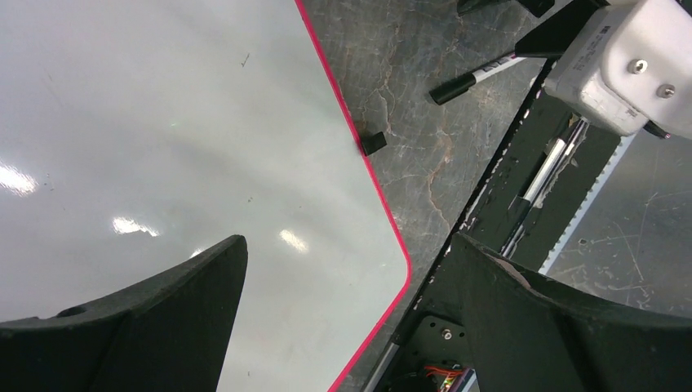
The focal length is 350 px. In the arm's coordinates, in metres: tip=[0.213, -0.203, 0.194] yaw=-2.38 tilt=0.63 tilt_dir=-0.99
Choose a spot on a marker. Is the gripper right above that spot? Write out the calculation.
Marker: at (457, 86)
Spot straight below the gripper: (326, 176)
Error right in the picture ≈ 0.122 m
Error up in the picture ≈ 0.069 m
Picture right, in the arm's axes = (cos(yaw), sin(yaw)) = (cos(-2.38), sin(-2.38)) = (-0.724, -0.690)
Picture up, in the arm's axes = (-sin(yaw), cos(yaw)) = (0.690, -0.724)
Move = error right × picture right + error up × picture up = 0.122 × (-0.724, -0.690) + 0.069 × (0.690, -0.724) = (-0.041, -0.134) m
New position = tip + move = (0.213, -0.203) + (-0.041, -0.134) = (0.172, -0.337) m
Length of the move = √((-0.041)² + (-0.134)²) = 0.140 m
Lined up (within 0.02 m)? 0.140 ≥ 0.02, so no
